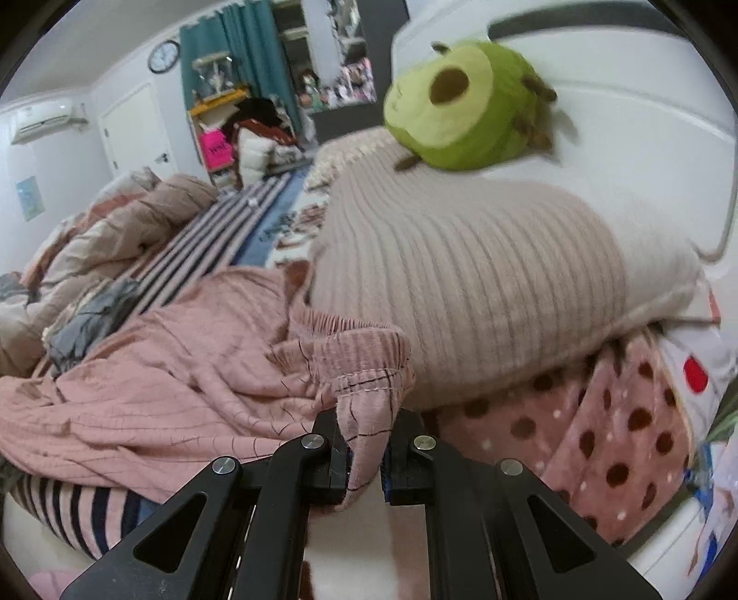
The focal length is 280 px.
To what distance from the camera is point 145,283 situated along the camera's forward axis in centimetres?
58.1

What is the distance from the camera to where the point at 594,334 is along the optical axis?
15.7cm

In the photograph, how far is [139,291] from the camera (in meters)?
0.546

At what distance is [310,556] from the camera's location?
128 mm

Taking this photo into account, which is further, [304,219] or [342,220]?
[304,219]

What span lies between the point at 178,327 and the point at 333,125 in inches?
51.23

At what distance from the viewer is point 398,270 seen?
20.3 cm

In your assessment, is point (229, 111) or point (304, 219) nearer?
point (304, 219)

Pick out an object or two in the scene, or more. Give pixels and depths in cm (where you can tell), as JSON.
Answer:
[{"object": "waistband", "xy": [360, 360]}, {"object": "ribbed pillow", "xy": [485, 276], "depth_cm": 17.6}]

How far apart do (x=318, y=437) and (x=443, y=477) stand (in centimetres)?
4.0

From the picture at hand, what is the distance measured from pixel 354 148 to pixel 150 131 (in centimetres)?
310.7

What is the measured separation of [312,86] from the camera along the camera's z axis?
2.149 m

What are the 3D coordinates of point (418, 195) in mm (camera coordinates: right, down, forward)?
(74, -156, 345)

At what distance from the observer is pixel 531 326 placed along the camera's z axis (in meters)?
0.160

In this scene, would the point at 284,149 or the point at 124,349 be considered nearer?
the point at 124,349

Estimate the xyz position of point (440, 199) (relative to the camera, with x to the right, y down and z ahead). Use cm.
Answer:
(8.8, -12.9, 29.4)

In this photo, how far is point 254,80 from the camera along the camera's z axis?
1932 mm

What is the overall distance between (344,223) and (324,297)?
0.554 ft
